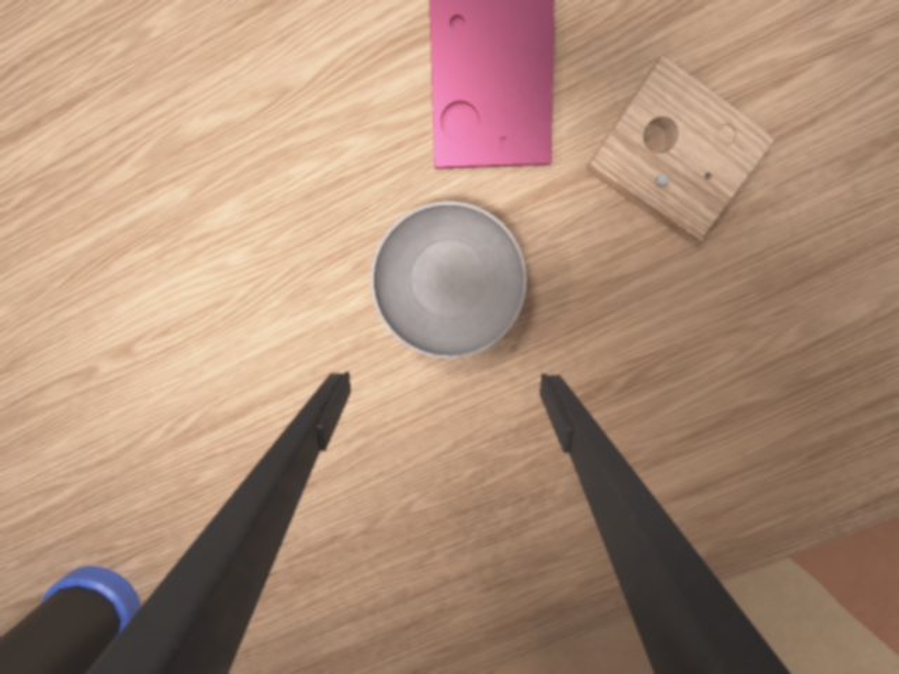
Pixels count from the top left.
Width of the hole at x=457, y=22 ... 0.012m
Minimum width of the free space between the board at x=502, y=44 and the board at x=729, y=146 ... 0.029m
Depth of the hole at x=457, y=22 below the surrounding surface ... 0.005m
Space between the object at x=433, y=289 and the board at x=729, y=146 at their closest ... 0.088m
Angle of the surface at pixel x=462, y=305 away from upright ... 89 degrees
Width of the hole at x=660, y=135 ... 0.028m
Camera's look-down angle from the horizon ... 79 degrees
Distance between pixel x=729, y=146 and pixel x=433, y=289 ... 0.262m
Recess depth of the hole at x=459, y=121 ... 0.006m
